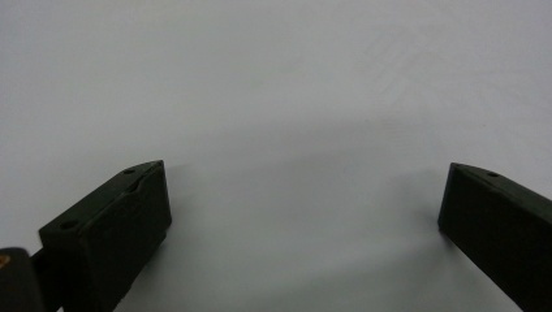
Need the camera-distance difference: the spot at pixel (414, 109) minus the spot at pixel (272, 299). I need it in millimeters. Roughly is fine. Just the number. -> 33
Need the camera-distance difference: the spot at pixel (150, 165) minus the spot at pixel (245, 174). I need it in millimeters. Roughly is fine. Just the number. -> -34
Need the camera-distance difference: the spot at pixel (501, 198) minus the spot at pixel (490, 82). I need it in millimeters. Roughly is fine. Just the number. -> -69
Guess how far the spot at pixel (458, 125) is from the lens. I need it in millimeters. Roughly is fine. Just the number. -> 128
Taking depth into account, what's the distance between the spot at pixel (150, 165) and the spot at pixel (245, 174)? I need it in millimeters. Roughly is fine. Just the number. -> 43
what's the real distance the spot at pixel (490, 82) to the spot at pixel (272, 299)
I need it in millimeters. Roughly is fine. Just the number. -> 143
